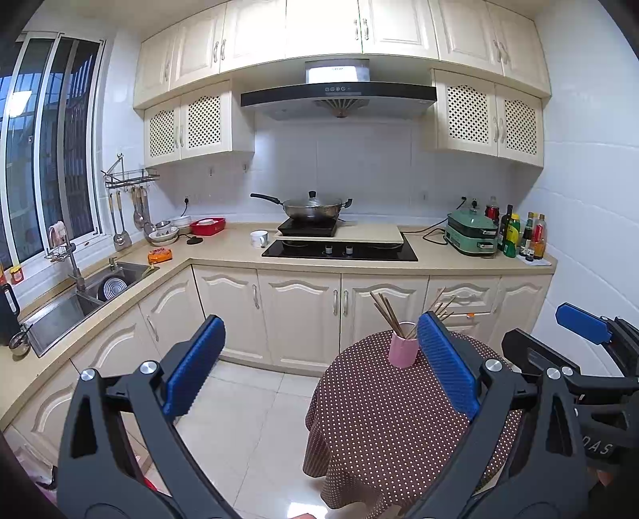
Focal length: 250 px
Question: The round table located at (383, 418) is how far from the pink cup located at (403, 346)?
A. 9.9cm
B. 2.6cm
C. 5.0cm
D. 19.4cm
Answer: D.

Question: Need depth of the surface at (373, 306) from the camera.
A. 275.1cm
B. 109.3cm
C. 173.4cm
Answer: B.

Question: Guess how far the round table located at (383, 418) is from the lens.
A. 24.0cm
B. 13.3cm
C. 43.4cm
D. 78.4cm
Answer: C.

Question: Which is more close to camera, the pink cup located at (403, 346) or the surface at (509, 299)?
A. the pink cup located at (403, 346)
B. the surface at (509, 299)
Answer: A.

